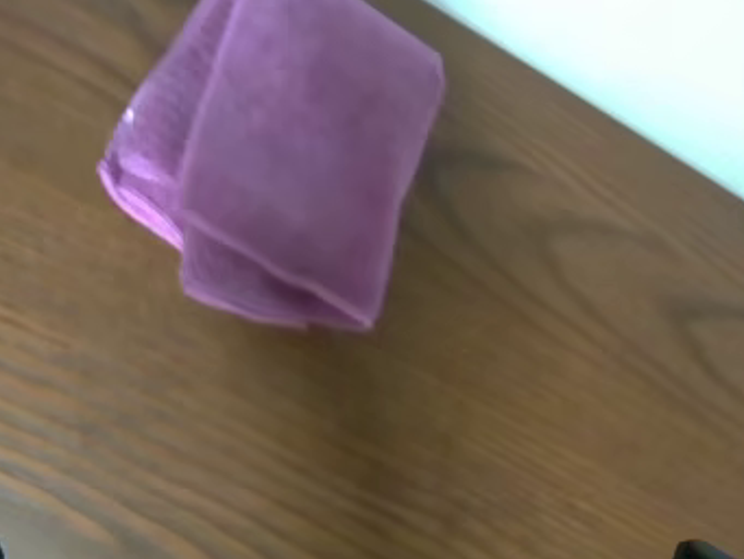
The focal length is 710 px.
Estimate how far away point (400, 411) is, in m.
0.384
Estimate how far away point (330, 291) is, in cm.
32.3
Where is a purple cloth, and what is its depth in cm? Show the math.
Position in the image: (262, 158)
Opposite edges: (153, 70), (397, 223)
Size in the image = sqrt((397 - 153)^2 + (223 - 70)^2) = 288 px
Physical size: about 13.2 cm
Depth = focal length * physical size / size in the image = 710 * 13.2 / 288 = 32.5 cm
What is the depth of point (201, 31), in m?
0.329
